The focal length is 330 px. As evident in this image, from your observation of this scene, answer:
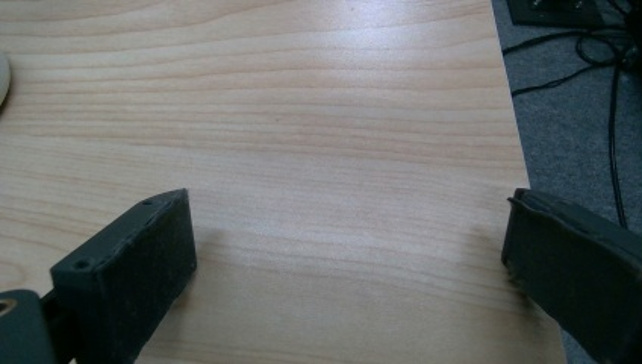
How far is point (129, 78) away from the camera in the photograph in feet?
0.430

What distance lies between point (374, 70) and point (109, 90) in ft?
0.344

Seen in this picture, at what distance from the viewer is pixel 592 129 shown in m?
1.047

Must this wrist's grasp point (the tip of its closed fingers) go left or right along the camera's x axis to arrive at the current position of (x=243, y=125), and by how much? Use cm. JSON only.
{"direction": "left", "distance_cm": 3.7}

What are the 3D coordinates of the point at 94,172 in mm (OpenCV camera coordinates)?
(-77, -3, 112)

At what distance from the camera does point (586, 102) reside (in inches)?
43.29

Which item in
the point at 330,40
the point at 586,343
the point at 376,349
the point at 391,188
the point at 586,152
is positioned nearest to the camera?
the point at 586,343

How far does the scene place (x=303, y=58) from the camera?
5.33 inches

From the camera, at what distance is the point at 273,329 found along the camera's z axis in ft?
0.294

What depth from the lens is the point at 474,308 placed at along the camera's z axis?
0.301 feet

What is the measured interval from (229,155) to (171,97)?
36mm

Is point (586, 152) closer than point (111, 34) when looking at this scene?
No

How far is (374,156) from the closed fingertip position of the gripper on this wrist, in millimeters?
18

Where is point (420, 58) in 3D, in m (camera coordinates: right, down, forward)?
(0.041, -0.051, 0.136)

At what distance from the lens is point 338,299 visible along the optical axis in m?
0.093

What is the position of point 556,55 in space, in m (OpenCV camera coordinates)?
(0.866, -0.463, 1.197)

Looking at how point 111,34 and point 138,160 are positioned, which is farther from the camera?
point 111,34

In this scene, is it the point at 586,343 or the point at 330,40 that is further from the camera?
the point at 330,40

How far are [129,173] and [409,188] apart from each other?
3.72 inches

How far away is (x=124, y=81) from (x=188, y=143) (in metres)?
0.043

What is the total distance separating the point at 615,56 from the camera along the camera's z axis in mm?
1195

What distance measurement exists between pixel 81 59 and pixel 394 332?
0.518ft

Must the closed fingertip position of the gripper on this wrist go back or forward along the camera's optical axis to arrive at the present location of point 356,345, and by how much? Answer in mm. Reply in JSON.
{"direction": "back", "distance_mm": 25}

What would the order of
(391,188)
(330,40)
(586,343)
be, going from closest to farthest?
(586,343) → (391,188) → (330,40)

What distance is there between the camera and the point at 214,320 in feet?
0.297

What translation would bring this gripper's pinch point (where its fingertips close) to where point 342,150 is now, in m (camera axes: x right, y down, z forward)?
(-0.001, -0.017, 0.003)

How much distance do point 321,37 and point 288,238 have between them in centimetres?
9.0
